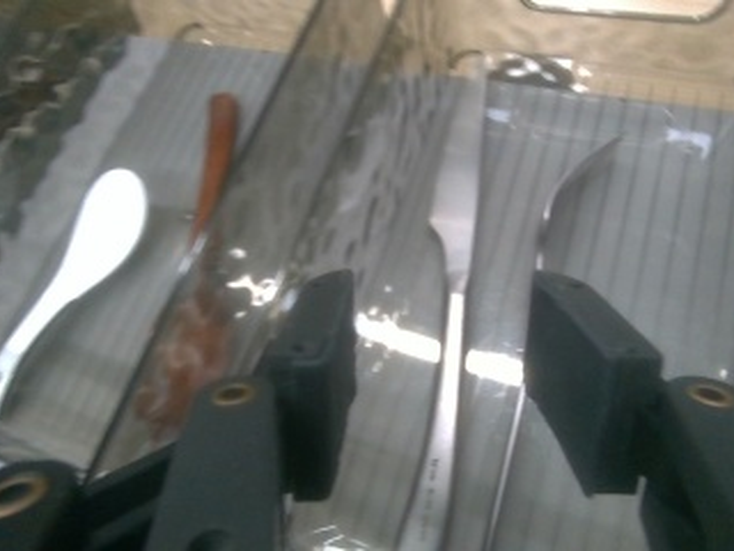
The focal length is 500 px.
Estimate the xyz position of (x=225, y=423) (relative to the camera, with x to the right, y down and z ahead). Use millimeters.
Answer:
(-18, 19, 65)

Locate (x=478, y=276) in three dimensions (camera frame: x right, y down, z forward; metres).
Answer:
(0.049, 0.001, 0.217)

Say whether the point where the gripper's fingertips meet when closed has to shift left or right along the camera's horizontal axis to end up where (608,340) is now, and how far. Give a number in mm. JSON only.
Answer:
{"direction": "right", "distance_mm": 19}

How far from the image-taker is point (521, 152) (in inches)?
9.21

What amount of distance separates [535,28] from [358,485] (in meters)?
0.224

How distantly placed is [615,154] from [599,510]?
15.1 cm

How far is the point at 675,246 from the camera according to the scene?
0.201 meters

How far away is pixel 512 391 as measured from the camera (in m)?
0.197

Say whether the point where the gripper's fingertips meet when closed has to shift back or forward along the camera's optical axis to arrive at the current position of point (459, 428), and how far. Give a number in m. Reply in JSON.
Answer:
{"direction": "forward", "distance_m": 0.083}

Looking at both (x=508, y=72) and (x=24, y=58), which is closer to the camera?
(x=508, y=72)

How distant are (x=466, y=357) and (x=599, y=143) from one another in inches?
4.67

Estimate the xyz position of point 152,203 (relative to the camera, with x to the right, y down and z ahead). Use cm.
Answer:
(-11.6, -3.9, 27.8)

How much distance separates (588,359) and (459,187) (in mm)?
168

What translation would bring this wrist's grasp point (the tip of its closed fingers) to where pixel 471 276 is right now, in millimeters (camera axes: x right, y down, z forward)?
(30, -6, 103)

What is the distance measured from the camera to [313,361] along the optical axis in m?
0.073

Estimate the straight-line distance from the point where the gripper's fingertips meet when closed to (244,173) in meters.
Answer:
0.099

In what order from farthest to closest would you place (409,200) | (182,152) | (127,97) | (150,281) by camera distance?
(127,97) → (182,152) → (150,281) → (409,200)

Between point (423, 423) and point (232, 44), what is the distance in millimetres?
250

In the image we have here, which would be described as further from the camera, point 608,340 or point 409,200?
point 409,200

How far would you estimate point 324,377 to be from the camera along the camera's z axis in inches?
2.87

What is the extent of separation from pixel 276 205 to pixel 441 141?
0.305 feet

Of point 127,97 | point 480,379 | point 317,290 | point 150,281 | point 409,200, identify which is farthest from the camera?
point 127,97

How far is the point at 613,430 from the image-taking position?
0.069 metres

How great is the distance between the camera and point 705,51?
0.210 metres

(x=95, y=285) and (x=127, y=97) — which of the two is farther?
(x=127, y=97)

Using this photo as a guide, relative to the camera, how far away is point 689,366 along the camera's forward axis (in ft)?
0.605

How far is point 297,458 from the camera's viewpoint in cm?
7.6
